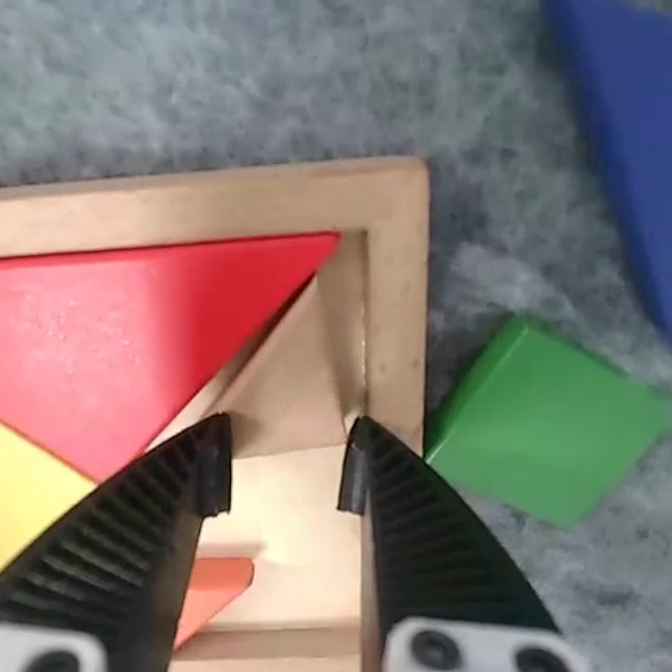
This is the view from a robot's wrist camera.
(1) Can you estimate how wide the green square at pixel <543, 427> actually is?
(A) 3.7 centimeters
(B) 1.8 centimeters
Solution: (A)
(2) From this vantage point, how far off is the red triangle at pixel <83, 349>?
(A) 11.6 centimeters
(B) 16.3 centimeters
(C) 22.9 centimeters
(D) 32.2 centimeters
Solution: (A)
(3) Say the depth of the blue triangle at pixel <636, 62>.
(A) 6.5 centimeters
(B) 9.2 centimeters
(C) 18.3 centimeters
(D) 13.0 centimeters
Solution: (B)
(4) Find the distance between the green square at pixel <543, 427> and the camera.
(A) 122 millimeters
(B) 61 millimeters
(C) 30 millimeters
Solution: (A)
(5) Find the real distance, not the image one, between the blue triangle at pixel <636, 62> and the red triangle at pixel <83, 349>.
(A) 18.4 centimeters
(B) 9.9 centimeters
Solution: (B)
